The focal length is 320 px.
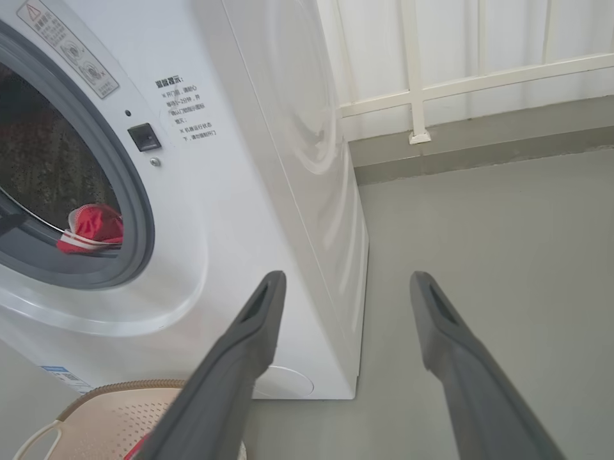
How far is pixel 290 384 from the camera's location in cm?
46.0

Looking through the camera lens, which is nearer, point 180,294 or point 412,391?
point 180,294

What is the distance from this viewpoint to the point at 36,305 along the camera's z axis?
0.479 metres

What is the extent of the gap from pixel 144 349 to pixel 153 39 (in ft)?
1.368

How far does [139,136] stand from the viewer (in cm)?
27.7

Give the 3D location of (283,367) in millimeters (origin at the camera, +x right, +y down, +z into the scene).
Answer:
(-32, 186, 431)

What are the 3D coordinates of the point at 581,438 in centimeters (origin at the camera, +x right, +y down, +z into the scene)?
(34.0, 26.1, 34.7)

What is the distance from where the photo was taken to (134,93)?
0.254m

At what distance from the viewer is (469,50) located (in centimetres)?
83.3

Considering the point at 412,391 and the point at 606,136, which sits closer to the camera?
the point at 412,391

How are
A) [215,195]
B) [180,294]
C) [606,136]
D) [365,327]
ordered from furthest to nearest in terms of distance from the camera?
[606,136] > [365,327] > [180,294] > [215,195]

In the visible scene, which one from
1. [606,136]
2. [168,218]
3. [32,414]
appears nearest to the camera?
[168,218]

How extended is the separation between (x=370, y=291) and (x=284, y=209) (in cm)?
41.7

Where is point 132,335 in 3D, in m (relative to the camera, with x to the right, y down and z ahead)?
(-0.239, 0.144, 0.451)

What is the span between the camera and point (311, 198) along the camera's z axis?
1.210 feet

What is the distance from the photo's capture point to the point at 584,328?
17.70 inches

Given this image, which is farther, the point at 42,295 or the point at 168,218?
the point at 42,295

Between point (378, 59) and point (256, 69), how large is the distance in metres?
0.746

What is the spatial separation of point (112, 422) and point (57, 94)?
490mm

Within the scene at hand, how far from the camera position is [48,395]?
0.703m

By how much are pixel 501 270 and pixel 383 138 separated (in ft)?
1.999

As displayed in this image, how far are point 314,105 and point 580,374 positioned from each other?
0.529 metres

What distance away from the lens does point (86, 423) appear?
492mm
